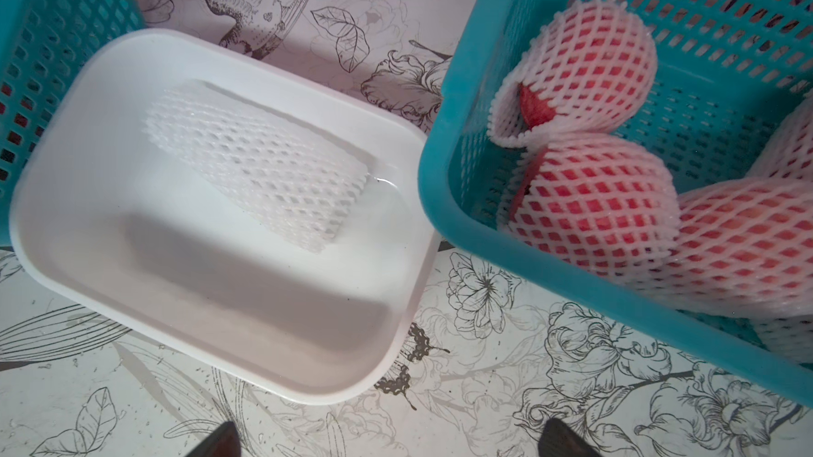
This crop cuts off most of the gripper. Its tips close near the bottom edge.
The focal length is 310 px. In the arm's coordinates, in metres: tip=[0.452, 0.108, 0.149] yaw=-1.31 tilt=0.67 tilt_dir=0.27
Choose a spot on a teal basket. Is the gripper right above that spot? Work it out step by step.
Teal basket: at (746, 52)
Going straight down, the gripper lands at: (392, 377)
Gap right in the picture: about 0.261 m
Gap up in the picture: about 0.220 m
Picture right, in the arm's axes = (cos(yaw), sin(yaw)) = (cos(-1.31), sin(-1.31)) = (0.258, -0.966)
Picture up, in the arm's axes = (-sin(yaw), cos(yaw)) = (0.966, 0.258)
Move = gap right * picture right + gap up * picture up = 0.261 * (0.258, -0.966) + 0.220 * (0.966, 0.258) = (0.280, -0.195) m
Goal = tip + move = (0.452, 0.108) + (0.280, -0.195) = (0.732, -0.087) m
Length of the move = sqrt(0.280^2 + (-0.195)^2) = 0.341 m
Lined up (within 0.02 m)? 0.341 >= 0.02, so no
